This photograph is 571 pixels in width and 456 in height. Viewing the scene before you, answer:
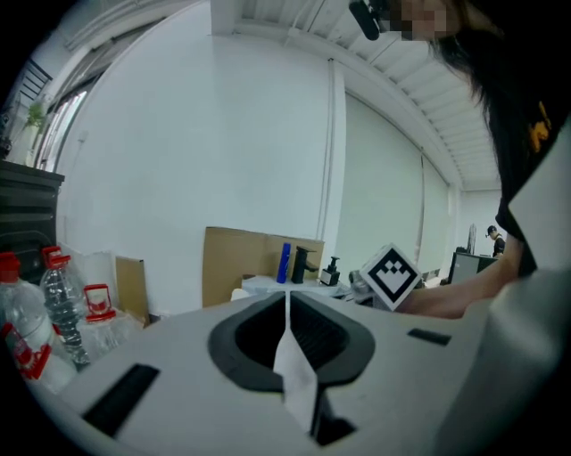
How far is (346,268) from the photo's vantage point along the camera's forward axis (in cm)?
103.3

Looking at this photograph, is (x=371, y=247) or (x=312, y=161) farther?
(x=371, y=247)

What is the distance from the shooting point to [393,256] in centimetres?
14.4

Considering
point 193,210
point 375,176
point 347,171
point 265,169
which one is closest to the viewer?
point 193,210

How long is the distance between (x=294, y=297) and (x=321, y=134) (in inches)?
36.27

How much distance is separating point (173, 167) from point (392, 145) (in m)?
2.035

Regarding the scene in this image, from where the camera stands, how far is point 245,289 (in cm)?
47.0

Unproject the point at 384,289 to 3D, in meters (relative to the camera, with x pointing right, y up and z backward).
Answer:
(0.119, -0.078, -0.132)

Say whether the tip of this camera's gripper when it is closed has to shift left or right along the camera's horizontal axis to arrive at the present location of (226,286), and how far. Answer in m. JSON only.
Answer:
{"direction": "left", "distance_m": 0.298}

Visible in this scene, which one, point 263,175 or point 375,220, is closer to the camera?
point 263,175

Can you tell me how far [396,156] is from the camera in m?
1.222

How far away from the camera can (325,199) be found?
2.433ft

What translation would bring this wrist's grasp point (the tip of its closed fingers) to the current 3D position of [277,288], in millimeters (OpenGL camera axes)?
(-41, -203, -412)

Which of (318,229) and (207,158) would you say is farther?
(318,229)

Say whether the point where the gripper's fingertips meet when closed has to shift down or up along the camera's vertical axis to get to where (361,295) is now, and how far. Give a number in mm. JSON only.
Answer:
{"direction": "down", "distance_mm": 44}

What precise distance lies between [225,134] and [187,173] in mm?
272

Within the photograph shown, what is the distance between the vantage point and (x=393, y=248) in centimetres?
14.8

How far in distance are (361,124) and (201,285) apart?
1832mm

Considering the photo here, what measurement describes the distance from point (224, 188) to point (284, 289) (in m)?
0.532

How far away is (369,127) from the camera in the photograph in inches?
42.58

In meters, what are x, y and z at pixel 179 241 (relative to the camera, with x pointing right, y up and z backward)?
(-0.510, -0.077, -0.546)

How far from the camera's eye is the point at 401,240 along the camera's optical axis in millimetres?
1316

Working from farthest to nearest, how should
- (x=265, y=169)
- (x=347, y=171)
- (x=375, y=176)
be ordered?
1. (x=375, y=176)
2. (x=347, y=171)
3. (x=265, y=169)

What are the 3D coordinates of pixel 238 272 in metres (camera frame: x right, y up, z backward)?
(-0.226, -0.226, -0.603)

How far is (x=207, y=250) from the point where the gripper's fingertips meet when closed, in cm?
59.7

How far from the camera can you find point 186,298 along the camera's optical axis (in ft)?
1.826

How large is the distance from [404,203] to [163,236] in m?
2.178
